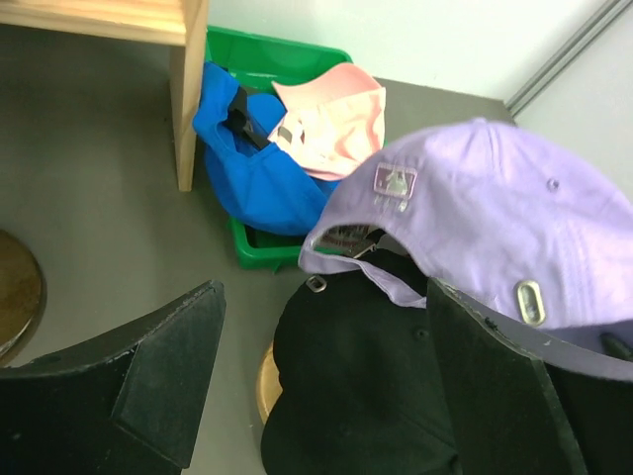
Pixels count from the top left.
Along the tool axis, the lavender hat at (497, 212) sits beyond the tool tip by 5.7 centimetres.
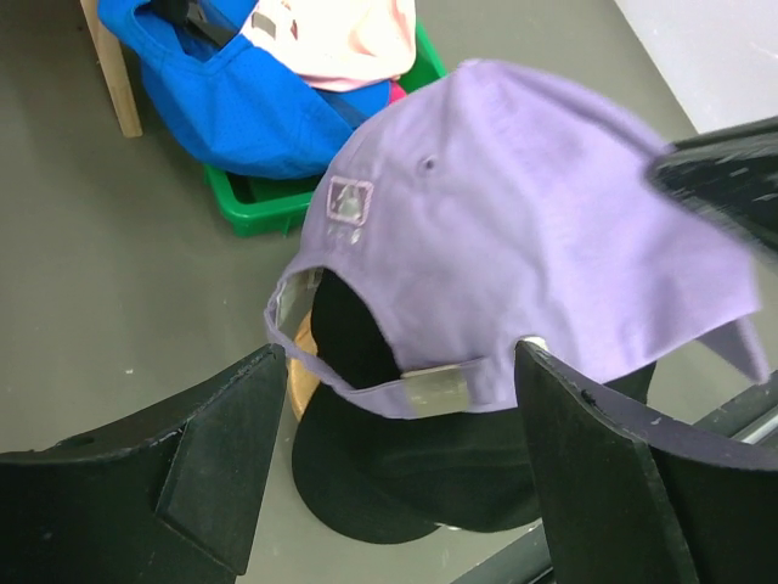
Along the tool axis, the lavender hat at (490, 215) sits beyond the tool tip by 4.5 centimetres.
